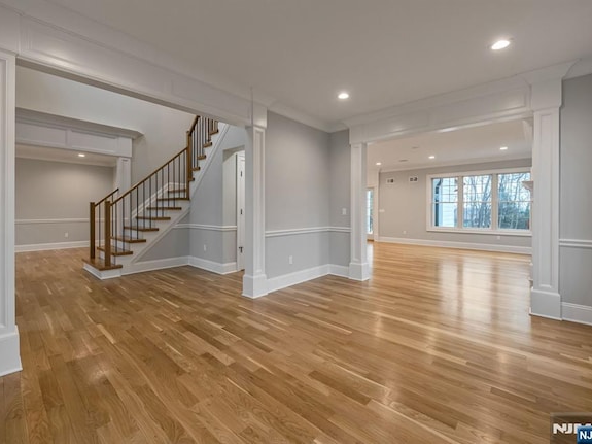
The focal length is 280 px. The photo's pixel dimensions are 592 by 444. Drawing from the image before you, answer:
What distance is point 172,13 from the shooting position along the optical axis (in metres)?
2.19

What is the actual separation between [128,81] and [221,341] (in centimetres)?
252

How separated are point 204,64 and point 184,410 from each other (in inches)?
121

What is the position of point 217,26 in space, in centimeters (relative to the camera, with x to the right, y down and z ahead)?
(-66, -164, 235)

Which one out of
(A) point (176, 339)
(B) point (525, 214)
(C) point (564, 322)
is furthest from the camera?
(B) point (525, 214)

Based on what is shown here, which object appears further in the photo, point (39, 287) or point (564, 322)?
point (39, 287)

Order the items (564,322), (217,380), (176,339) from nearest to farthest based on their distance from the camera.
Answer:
1. (217,380)
2. (176,339)
3. (564,322)

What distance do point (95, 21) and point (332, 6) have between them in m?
1.92

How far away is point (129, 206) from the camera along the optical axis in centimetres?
641

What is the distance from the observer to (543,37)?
258 centimetres

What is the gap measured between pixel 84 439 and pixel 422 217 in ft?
32.7

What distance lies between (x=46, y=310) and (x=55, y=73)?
8.44ft

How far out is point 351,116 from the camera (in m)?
4.65

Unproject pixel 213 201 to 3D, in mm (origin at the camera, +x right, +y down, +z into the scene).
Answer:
(-1591, -393, 5368)

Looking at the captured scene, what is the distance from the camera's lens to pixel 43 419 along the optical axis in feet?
4.96

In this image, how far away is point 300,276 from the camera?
4606mm

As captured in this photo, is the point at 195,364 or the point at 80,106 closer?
the point at 195,364

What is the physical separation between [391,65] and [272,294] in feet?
10.3

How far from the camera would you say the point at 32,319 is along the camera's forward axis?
2863 mm

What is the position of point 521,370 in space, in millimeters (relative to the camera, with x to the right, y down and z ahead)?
(1636, 1080, 2115)

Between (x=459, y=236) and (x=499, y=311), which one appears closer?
(x=499, y=311)

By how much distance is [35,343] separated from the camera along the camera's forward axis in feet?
7.77

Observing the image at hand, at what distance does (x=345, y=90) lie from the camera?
3637 millimetres
